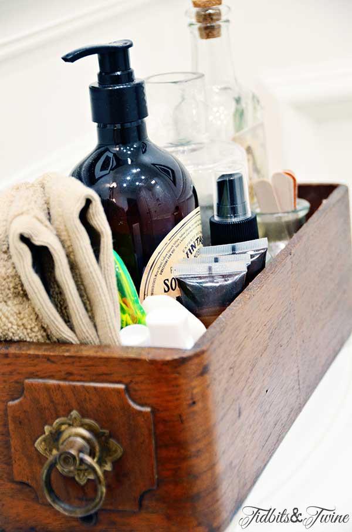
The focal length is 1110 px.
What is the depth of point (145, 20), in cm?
106.6
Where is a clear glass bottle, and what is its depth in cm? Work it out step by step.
Pixel: (225, 88)
Edge pixels: (199, 9), (251, 201)
Size in the image = √((251 - 199)² + (201 - 9)²) = 199 px
Actual size ≈ 16.0 cm
Distance from the camera = focal length · actual size / size in the image = 1110 · 16.0 / 199 = 89.2 cm
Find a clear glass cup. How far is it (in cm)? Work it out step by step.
Pixel: (190, 134)
Edge pixels: (164, 73), (209, 243)
Size in the image = √((209 - 164)² + (243 - 73)²) = 176 px
Actual size ≈ 13.0 cm
Distance from the camera = focal length · actual size / size in the image = 1110 · 13.0 / 176 = 82.0 cm
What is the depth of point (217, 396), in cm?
64.2
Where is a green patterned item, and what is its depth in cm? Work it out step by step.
Pixel: (128, 296)
Edge pixels: (115, 251), (134, 323)
Size in the image = √((134 - 115)² + (323 - 251)²) = 74 px
Actual size ≈ 4.6 cm
Distance from the camera = focal length · actual size / size in the image = 1110 · 4.6 / 74 = 69.0 cm
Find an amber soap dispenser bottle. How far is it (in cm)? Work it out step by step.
Pixel: (134, 170)
Edge pixels: (101, 45), (161, 292)
Size in the image = √((161 - 101)² + (292 - 45)²) = 254 px
Actual size ≈ 16.2 cm
Distance from the camera = focal length · actual size / size in the image = 1110 · 16.2 / 254 = 70.8 cm
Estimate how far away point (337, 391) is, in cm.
81.6
